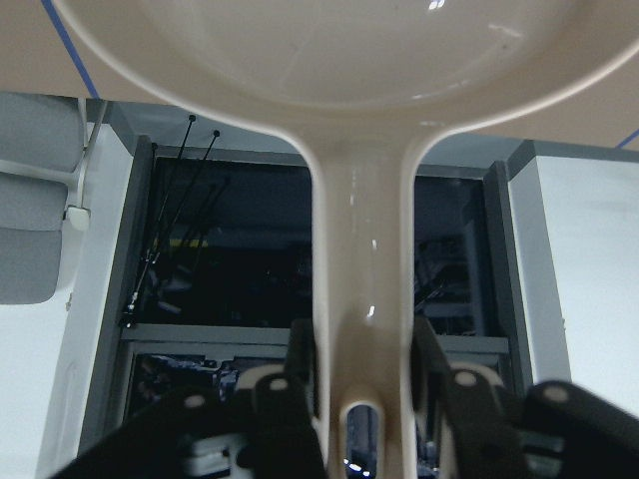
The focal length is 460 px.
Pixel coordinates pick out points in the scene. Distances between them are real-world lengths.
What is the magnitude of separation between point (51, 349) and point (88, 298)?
192 mm

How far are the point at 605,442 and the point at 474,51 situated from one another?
13.7 cm

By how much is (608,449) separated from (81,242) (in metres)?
1.52

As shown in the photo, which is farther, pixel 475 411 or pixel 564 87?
pixel 564 87

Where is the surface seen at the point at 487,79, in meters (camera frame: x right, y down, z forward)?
(0.060, -0.058, 0.169)

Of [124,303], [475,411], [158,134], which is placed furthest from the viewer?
[158,134]

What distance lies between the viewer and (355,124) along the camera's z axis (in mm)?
144

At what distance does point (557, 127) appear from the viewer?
0.58 meters

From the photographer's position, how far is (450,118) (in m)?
0.15

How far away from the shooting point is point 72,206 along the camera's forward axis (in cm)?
134.0

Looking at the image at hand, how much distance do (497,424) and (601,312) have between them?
1680 mm

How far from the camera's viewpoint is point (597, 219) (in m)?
1.60

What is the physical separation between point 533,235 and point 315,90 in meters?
1.68

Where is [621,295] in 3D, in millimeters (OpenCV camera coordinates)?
(986, 190, 1526)

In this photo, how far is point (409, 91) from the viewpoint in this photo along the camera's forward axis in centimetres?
17.3

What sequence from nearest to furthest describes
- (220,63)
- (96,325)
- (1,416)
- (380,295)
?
(380,295) → (220,63) → (1,416) → (96,325)

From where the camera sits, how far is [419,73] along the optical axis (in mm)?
172

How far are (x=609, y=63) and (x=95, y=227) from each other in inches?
61.86

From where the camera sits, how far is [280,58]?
17.4cm

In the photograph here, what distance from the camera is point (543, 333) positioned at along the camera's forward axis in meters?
1.59

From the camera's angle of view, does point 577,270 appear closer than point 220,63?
No

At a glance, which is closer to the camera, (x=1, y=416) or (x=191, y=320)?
(x=1, y=416)

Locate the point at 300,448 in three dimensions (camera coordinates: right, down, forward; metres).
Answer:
(-0.004, 0.038, 0.082)
